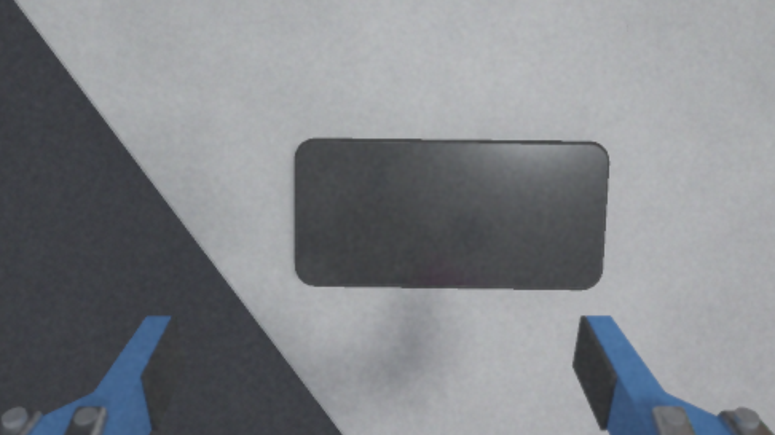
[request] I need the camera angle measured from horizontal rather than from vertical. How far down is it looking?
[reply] ~83 deg
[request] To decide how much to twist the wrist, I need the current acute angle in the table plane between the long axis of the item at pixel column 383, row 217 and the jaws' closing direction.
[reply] ~1 deg
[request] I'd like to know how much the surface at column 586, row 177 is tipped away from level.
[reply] ~0 deg
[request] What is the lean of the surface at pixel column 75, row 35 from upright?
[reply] ~90 deg
